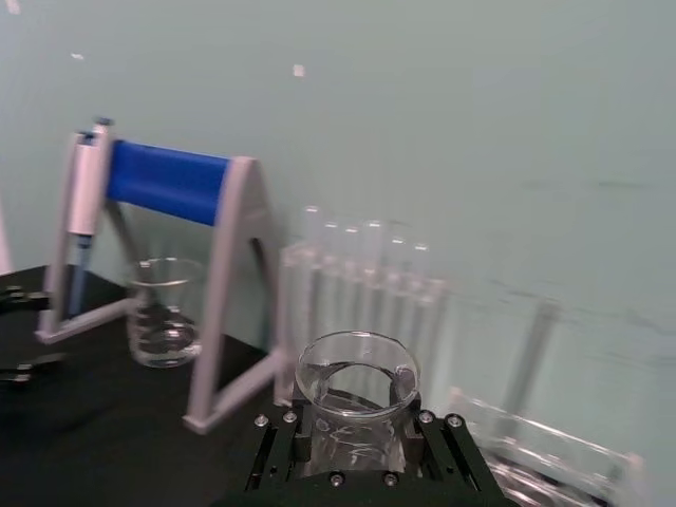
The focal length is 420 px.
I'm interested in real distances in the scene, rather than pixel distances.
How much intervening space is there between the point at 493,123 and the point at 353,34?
159mm

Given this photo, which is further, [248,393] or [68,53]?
[68,53]

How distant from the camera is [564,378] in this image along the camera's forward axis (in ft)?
1.213

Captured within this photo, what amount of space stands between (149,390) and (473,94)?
0.455 m

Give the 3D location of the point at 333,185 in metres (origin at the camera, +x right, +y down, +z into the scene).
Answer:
(-0.002, -0.073, 0.447)

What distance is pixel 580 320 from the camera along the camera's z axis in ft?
1.150

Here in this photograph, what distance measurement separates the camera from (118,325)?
1.952ft

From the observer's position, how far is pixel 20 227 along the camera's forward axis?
89.1cm

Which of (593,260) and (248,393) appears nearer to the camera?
(593,260)

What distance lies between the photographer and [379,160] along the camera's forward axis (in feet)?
1.348

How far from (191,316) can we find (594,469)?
452mm

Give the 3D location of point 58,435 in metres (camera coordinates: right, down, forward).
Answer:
(-0.268, 0.176, 0.399)

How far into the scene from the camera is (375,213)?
0.429 m

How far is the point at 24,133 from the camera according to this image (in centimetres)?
77.5

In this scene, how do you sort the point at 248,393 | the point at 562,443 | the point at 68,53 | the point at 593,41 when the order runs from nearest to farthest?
1. the point at 593,41
2. the point at 562,443
3. the point at 248,393
4. the point at 68,53

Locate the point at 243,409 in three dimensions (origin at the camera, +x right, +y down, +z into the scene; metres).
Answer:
(-0.101, 0.170, 0.454)

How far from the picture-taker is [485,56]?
0.338m

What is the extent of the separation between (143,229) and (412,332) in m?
0.454

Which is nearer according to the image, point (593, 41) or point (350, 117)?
point (593, 41)

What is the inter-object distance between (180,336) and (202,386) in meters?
0.121

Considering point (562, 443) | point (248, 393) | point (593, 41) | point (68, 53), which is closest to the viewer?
point (593, 41)

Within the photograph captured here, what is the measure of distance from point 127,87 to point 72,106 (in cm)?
15.5

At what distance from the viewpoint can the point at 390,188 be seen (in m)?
0.413
